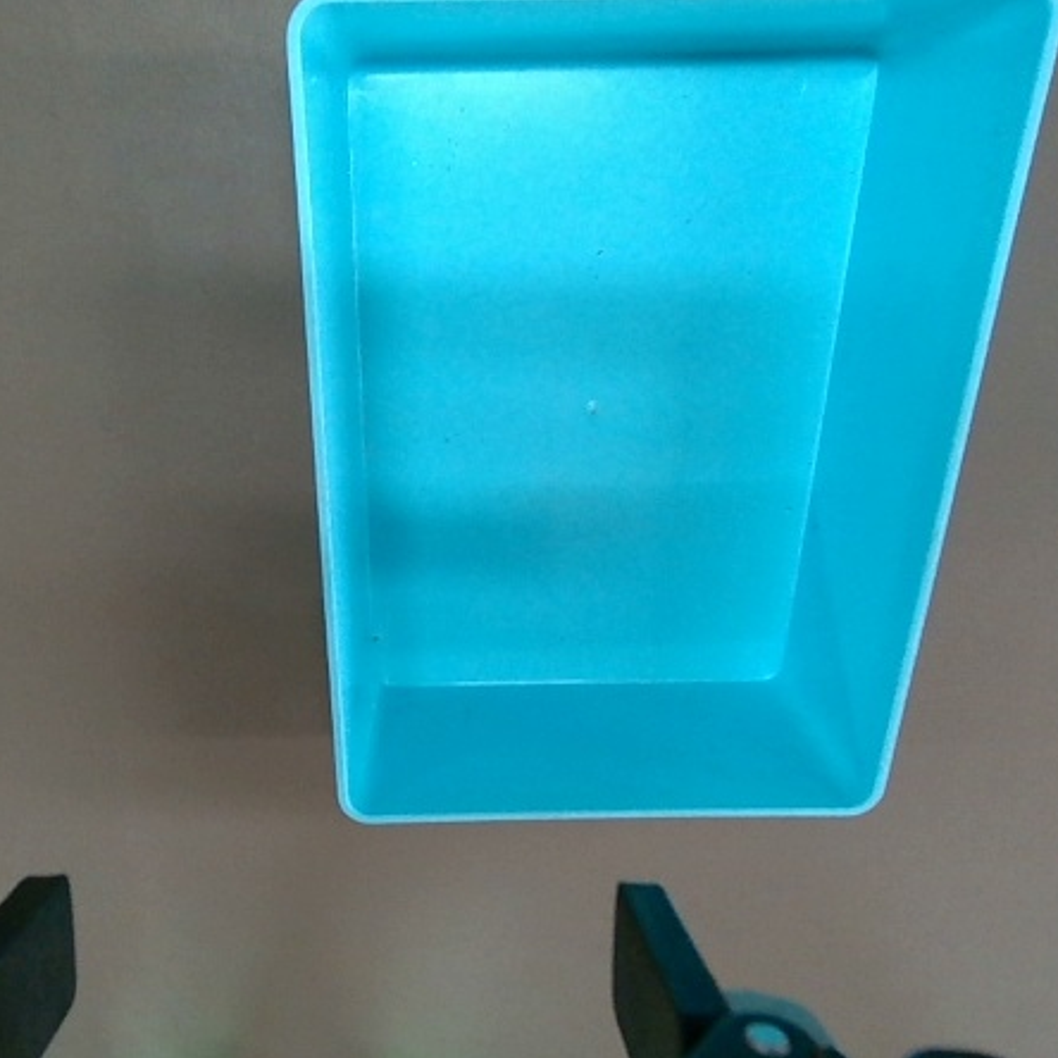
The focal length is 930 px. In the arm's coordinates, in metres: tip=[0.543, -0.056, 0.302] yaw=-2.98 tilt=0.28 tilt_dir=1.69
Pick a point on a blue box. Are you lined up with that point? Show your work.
Blue box: pixel (654, 263)
Going straight down, the gripper lands at: (390, 453)
Error right in the picture ≈ 0.120 m
Error up in the picture ≈ 0.087 m
Picture right, in the arm's axes = (cos(yaw), sin(yaw)) = (cos(-2.98), sin(-2.98)) = (-0.987, -0.161)
Picture up, in the arm's axes = (-sin(yaw), cos(yaw)) = (0.161, -0.987)
Move = error right × picture right + error up × picture up = 0.120 × (-0.987, -0.161) + 0.087 × (0.161, -0.987) = (-0.104, -0.105) m
New position = tip + move = (0.543, -0.056) + (-0.104, -0.105) = (0.439, -0.161) m
Length of the move = √((-0.104)² + (-0.105)²) = 0.148 m
Lined up (within 0.02 m)? 0.148 ≥ 0.02, so no
